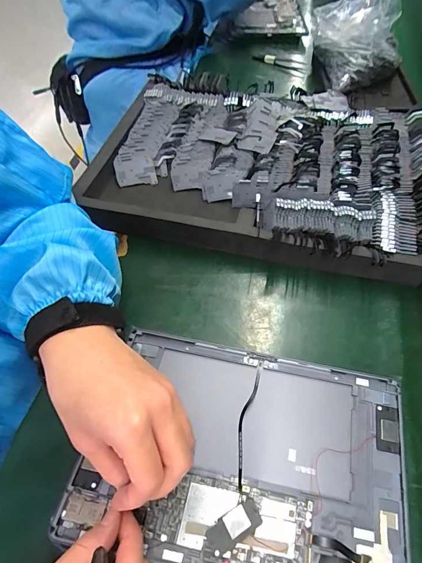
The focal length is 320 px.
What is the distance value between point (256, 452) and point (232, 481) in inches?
1.12

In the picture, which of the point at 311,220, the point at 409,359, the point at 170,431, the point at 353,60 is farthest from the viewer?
the point at 353,60

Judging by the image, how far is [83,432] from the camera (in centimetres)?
20.9

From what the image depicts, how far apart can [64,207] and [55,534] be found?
264 mm

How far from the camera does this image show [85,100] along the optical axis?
842 mm

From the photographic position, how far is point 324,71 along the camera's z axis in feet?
1.976

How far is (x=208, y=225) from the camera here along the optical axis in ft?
1.232

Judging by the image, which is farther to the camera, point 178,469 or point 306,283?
point 306,283

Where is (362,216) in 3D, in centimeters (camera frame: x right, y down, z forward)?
(17.7, -7.4, 35.6)

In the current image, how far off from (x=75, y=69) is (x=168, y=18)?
273 millimetres

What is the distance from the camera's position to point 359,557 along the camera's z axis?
205 mm

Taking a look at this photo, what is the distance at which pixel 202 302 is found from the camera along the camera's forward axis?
36.1 centimetres

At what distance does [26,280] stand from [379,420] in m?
0.303

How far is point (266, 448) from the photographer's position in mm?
252

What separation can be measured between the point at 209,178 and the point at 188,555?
1.256 ft

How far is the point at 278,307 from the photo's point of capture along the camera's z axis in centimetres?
35.0

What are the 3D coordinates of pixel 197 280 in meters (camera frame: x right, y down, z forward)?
(-0.014, 0.000, 0.380)

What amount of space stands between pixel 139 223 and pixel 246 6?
1.826ft

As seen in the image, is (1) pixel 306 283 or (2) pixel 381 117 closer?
(1) pixel 306 283

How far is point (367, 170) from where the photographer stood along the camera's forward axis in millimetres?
404

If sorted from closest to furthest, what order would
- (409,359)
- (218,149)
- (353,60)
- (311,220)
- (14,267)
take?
(14,267), (409,359), (311,220), (218,149), (353,60)

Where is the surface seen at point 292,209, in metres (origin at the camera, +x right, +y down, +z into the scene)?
(0.099, -0.085, 0.375)

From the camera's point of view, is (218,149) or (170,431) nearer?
(170,431)
